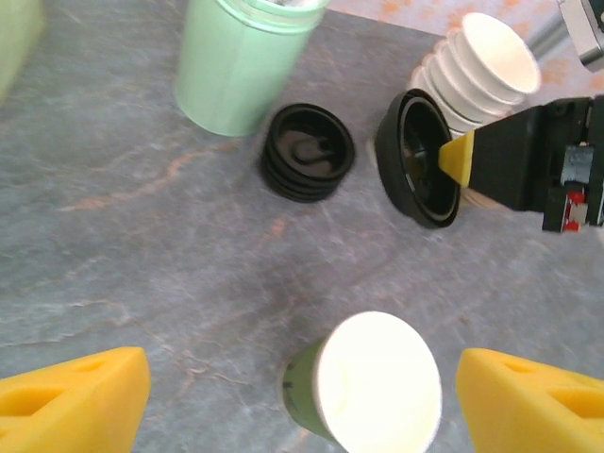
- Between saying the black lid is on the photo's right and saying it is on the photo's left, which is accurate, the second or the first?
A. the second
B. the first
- B. the first
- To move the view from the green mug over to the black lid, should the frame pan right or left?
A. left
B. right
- B. right
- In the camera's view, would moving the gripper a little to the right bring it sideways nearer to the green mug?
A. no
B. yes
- A. no
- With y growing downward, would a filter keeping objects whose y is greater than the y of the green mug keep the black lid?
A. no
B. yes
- B. yes
